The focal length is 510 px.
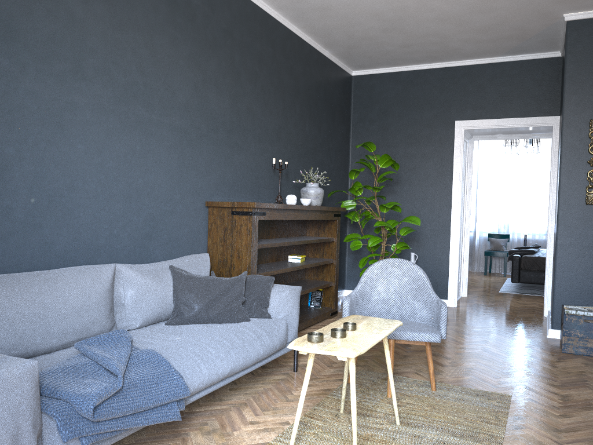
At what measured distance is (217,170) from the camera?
415cm

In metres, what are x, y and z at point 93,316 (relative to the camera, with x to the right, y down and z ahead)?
(-1.01, 0.43, 2.56)

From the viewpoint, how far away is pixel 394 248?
18.4 ft

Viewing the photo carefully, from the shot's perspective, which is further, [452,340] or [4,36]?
[452,340]

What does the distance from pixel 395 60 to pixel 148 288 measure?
463 cm

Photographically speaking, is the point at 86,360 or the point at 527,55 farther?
the point at 527,55

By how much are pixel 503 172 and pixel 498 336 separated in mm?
6286

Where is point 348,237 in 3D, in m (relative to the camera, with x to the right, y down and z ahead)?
(0.61, 0.08, 5.96)

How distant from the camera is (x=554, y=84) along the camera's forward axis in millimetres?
5811

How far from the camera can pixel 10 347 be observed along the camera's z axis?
2165 millimetres

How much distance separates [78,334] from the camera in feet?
8.11

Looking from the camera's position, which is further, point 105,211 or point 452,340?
point 452,340

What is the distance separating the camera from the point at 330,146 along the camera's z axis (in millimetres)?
6293

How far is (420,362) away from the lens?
3.89 meters

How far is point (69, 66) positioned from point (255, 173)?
2.08 meters

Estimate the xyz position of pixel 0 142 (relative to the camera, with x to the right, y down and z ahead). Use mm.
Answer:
(-1440, -428, 2501)

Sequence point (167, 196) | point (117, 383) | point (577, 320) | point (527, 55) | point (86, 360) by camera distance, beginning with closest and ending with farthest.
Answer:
point (117, 383), point (86, 360), point (167, 196), point (577, 320), point (527, 55)

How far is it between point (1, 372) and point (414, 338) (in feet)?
7.31

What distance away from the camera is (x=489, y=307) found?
637cm

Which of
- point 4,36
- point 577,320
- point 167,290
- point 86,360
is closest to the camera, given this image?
point 86,360

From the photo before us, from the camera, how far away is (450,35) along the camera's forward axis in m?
5.35

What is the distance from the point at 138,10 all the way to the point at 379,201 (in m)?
4.16

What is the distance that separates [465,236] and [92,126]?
5481 mm
